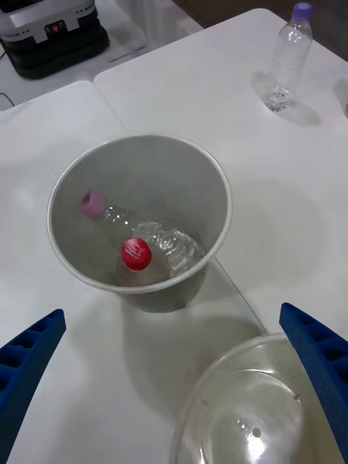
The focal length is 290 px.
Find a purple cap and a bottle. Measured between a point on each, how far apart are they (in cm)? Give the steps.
Purple cap: at (90, 204), depth ≈ 39.6 cm
Bottle: at (293, 46), depth ≈ 55.7 cm
Offset in the image plane ≈ 48.4 cm
Depth offset = 55.7 - 39.6 = 16.1 cm
Straight-line distance = sqrt(offset in the image plane^2 + depth offset^2) = sqrt(48.4^2 + 16.1^2) = 51.0 cm
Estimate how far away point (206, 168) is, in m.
0.35
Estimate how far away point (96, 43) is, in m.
2.02
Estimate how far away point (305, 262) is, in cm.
50.6
